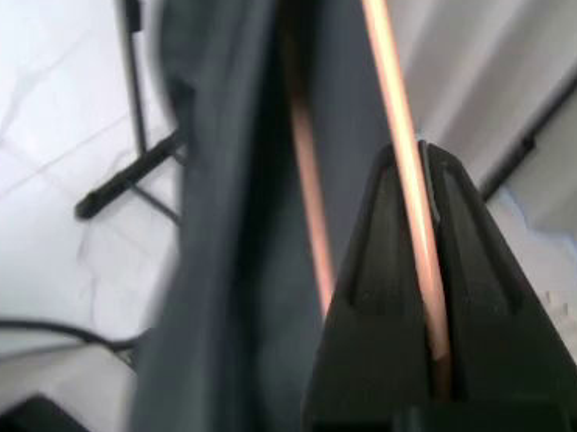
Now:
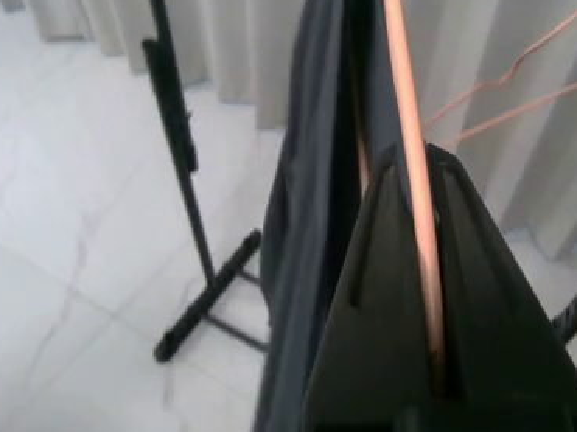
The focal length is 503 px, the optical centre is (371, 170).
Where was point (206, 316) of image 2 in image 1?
[133, 186]
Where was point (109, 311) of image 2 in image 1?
[35, 166]
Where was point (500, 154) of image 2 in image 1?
[443, 86]
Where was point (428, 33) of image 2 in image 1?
out of view
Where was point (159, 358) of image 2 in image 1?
[79, 215]
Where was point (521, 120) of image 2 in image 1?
[468, 54]
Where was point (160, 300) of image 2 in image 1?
[89, 165]
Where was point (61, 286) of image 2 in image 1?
out of view
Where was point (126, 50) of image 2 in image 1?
out of view
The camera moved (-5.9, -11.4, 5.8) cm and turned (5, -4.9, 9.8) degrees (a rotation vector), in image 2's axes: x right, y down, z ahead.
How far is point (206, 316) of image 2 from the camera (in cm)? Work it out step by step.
In image 1: (133, 186)
Lens distortion: small
Corrected for the turn = (133, 186) rotated by (-5, 4.9, -9.8) degrees = (191, 264)
Disparity in y = 264 - 316 = -52 px
Pixels from centre = 264 - 170 = 94 px
Depth = (focal length * move down - pixels from centre * move ahead) / disparity = (503 * (-11.4) - 94 * 5.8) / (-52) = (-5734.2 - 545.2) / (-52) = -6279.4 / (-52) = 120.8 cm
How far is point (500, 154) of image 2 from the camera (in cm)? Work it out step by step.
In image 1: (443, 86)
Lens distortion: small
Corrected for the turn = (443, 86) rotated by (-5, 4.9, -9.8) degrees = (474, 115)
Disparity in y = 115 - 154 = -39 px
Pixels from centre = 115 - 170 = -55 px
Depth = (focal length * move down - pixels from centre * move ahead) / disparity = (503 * (-11.4) - (-55) * 5.8) / (-39) = (-5734.2 - (-319)) / (-39) = -5415.2 / (-39) = 138.9 cm
